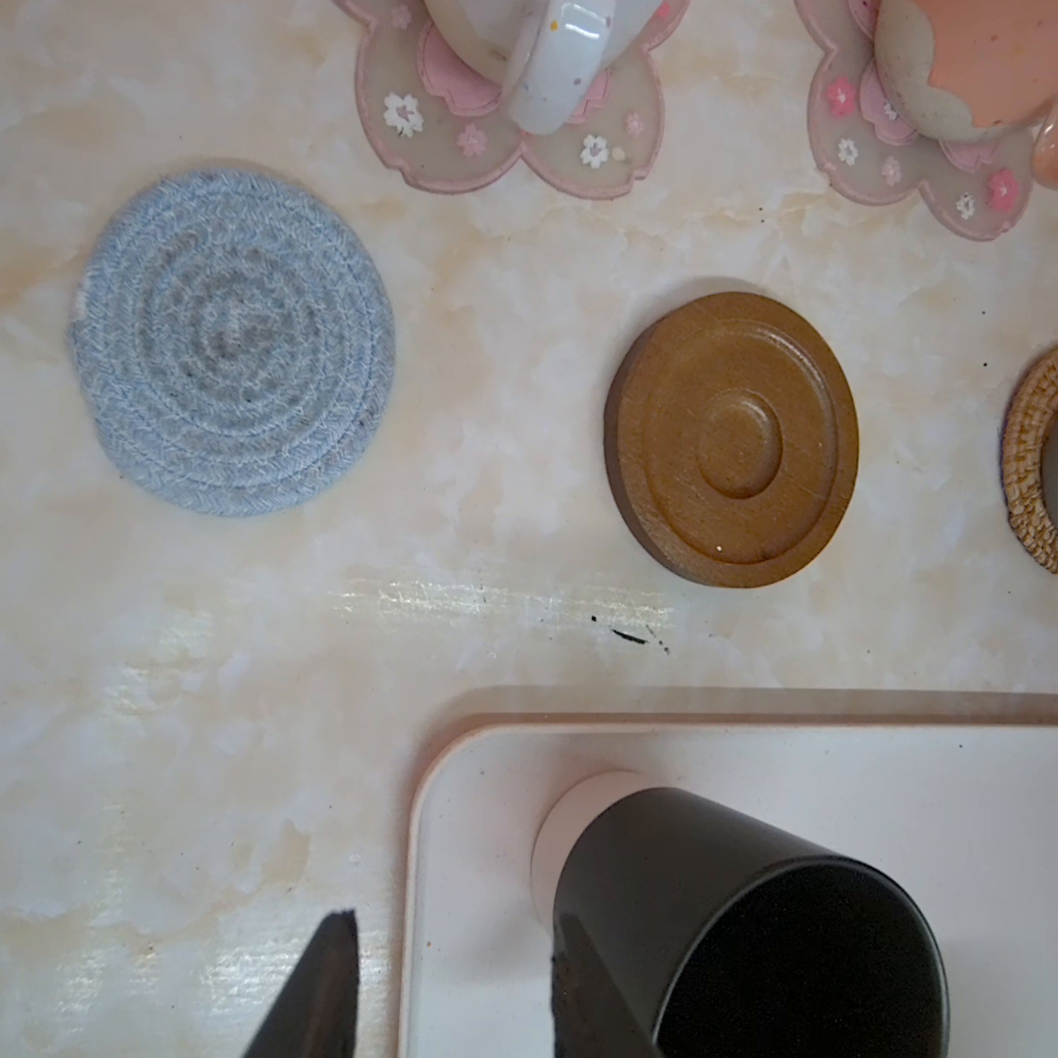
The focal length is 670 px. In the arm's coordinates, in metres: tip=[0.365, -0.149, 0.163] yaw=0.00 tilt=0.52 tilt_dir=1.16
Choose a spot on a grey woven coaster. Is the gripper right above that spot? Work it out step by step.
Grey woven coaster: pixel (229, 337)
Spot straight below the gripper: (351, 717)
Error right in the picture ~ -0.041 m
Error up in the picture ~ 0.122 m
Picture right, in the arm's axes = (cos(yaw), sin(yaw)) = (cos(0.00), sin(0.00)) = (1.000, 0.000)
Picture up, in the arm's axes = (-sin(yaw), cos(yaw)) = (0.000, 1.000)
Move = error right * picture right + error up * picture up = -0.041 * (1.000, 0.000) + 0.122 * (0.000, 1.000) = (-0.041, 0.122) m
New position = tip + move = (0.365, -0.149) + (-0.041, 0.122) = (0.324, -0.027) m
Distance to move = sqrt((-0.041)**2 + 0.122**2) = 0.129 m
Lined up (within 0.02 m)? 0.129 >= 0.02, so no
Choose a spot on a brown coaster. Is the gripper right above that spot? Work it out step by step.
Brown coaster: pixel (730, 429)
Spot straight below the gripper: (351, 717)
Error right in the picture ~ 0.151 m
Error up in the picture ~ 0.102 m
Picture right, in the arm's axes = (cos(yaw), sin(yaw)) = (cos(0.00), sin(0.00)) = (1.000, 0.000)
Picture up, in the arm's axes = (-sin(yaw), cos(yaw)) = (0.000, 1.000)
Move = error right * picture right + error up * picture up = 0.151 * (1.000, 0.000) + 0.102 * (0.000, 1.000) = (0.151, 0.102) m
New position = tip + move = (0.365, -0.149) + (0.151, 0.102) = (0.516, -0.047) m
Distance to move = sqrt(0.151**2 + 0.102**2) = 0.182 m
Lined up (within 0.02 m)? 0.182 >= 0.02, so no
